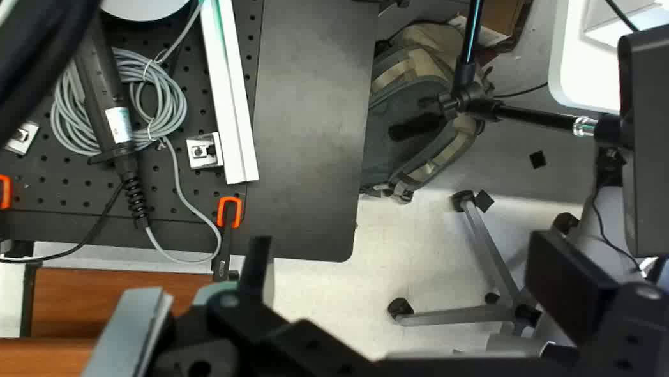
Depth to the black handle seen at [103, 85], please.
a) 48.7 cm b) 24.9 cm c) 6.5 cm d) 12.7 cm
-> a
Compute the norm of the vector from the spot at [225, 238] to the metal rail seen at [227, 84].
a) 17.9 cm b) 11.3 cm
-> a
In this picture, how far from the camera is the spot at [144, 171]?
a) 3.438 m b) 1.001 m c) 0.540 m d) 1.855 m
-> c
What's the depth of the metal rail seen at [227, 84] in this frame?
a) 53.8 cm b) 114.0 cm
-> a
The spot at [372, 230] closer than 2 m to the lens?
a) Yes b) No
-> a
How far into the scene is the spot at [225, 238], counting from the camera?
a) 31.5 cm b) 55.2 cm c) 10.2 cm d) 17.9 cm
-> b
